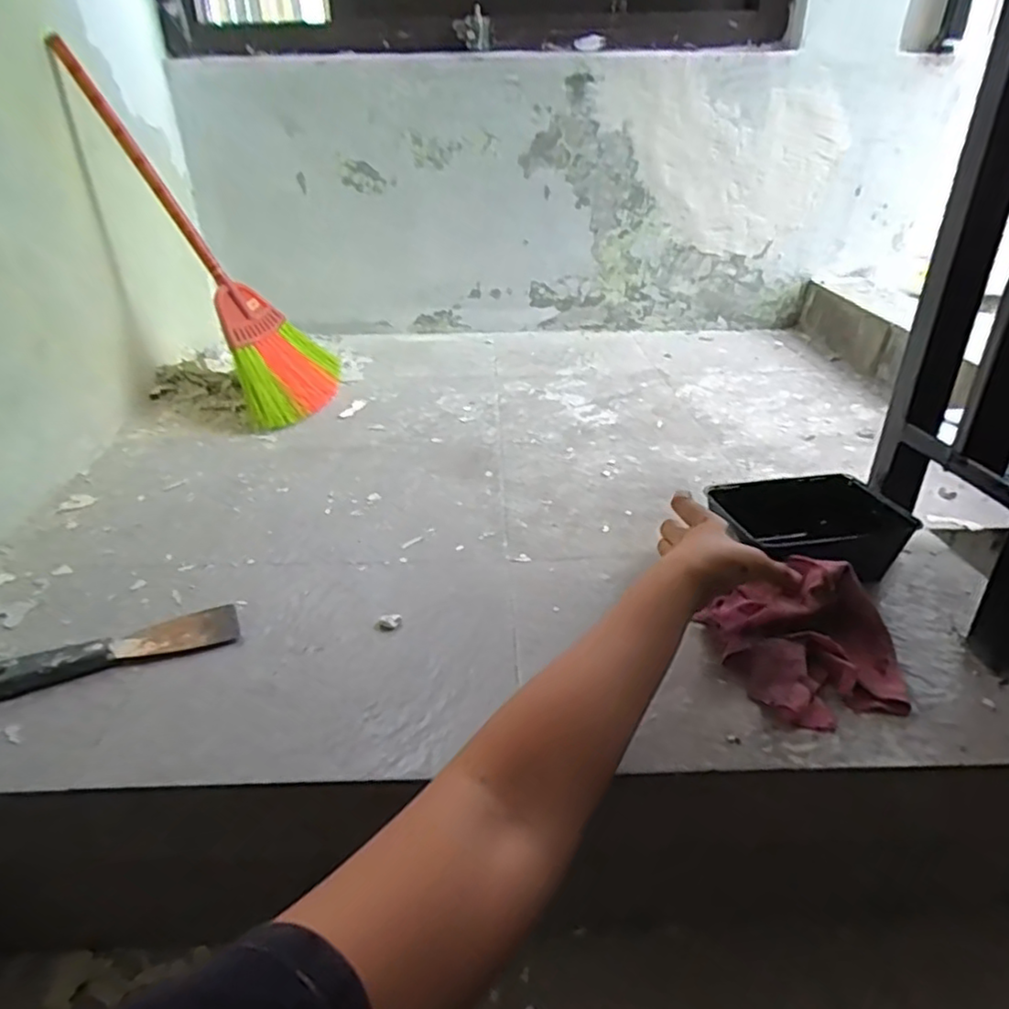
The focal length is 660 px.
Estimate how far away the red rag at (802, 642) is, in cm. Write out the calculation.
Edges: (794, 555), (882, 713)
Physical size ≈ 14.2 cm
Size in the image = √((882 - 794)² + (713 - 555)²) = 181 px
Depth = focal length × physical size / size in the image = 660 × 14.2 / 181 = 51.8 cm
